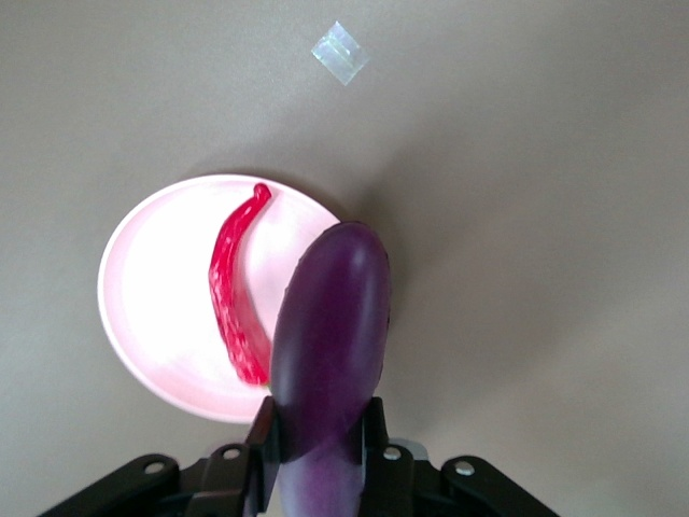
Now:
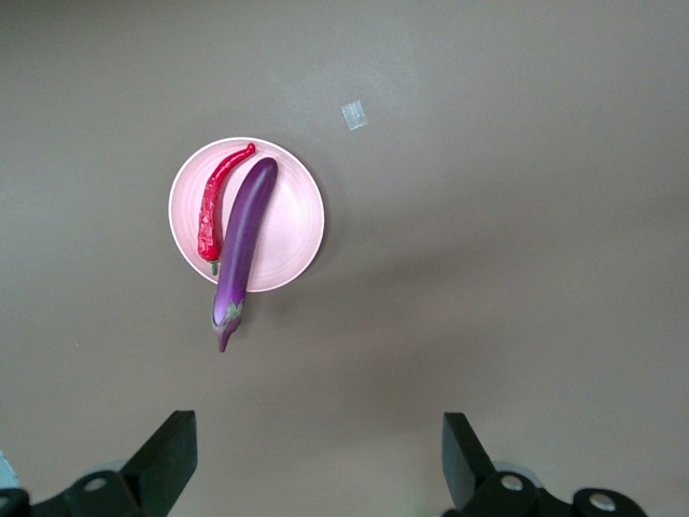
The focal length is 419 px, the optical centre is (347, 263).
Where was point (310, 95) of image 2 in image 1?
[247, 55]
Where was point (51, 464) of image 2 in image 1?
out of view
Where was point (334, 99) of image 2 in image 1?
[292, 42]
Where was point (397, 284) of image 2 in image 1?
[520, 299]
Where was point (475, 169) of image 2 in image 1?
[600, 51]
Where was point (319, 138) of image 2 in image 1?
[297, 125]
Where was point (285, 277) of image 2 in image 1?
hidden
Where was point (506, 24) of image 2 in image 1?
out of view
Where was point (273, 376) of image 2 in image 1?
hidden
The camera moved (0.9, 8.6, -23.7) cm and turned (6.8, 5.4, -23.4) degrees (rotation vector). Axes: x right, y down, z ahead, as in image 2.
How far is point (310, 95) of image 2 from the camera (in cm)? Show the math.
In image 1: (247, 55)
Lens distortion: small
Without the rotation = (247, 55) rotated by (-6.8, -5.4, 23.4) degrees = (291, 81)
Shift in x = 291 − 310 = -19 px
Pixels from centre = 291 − 347 = -56 px
Depth = (focal length × move right − pixels from centre × move ahead) ÷ shift = (419 × 0.9 − (-56) × (-23.7)) ÷ (-19) = (377.1 − 1327.2) ÷ (-19) = -950.1 ÷ (-19) = 50.0 cm
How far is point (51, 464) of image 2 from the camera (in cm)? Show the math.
In image 1: out of view, so can't triangulate
Estimated depth ≈ 68.2 cm
